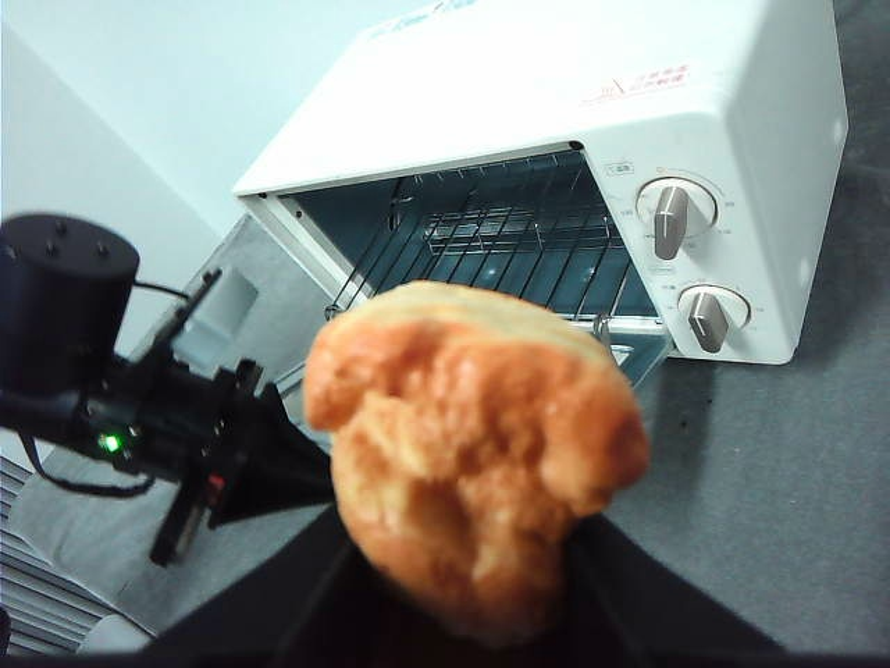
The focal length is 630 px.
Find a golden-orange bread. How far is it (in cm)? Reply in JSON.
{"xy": [466, 452], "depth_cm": 8.0}
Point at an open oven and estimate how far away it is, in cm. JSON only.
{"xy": [626, 98], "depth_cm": 28.0}
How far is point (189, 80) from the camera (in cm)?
108.4
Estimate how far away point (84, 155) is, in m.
1.289
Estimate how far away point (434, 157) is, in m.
0.342
